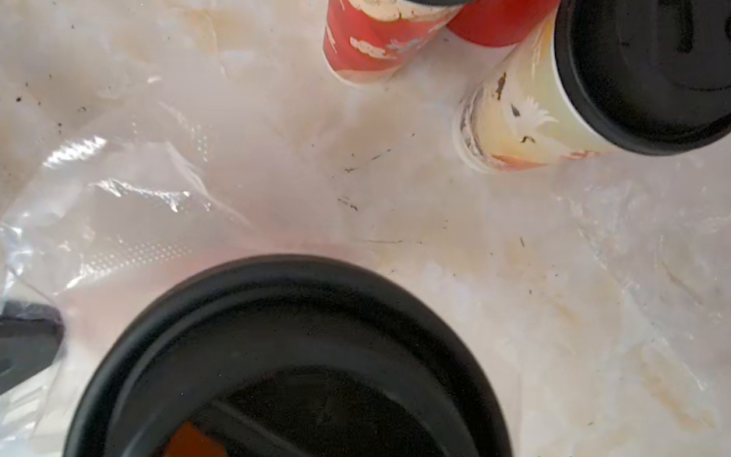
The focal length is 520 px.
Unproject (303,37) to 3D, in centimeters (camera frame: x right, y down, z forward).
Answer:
(-4.8, -13.1, 38.2)

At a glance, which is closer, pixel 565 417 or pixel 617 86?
pixel 617 86

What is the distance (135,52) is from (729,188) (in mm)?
452

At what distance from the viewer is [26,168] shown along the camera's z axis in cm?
33.4

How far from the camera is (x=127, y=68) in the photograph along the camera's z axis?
0.352 metres

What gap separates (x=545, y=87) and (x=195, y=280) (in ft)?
0.697

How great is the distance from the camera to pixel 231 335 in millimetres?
88

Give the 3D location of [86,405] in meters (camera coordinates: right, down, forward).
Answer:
(-0.053, 0.031, 0.092)

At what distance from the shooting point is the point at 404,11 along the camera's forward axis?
245 mm

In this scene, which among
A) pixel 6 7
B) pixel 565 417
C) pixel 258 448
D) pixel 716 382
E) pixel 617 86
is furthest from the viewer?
pixel 716 382

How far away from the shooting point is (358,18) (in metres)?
0.273

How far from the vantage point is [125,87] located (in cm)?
35.1

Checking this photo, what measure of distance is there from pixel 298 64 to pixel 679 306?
1.078 feet

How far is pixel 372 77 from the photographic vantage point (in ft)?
1.181

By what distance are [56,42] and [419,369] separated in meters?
0.368

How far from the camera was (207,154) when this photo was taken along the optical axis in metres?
0.363

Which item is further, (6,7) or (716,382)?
(716,382)
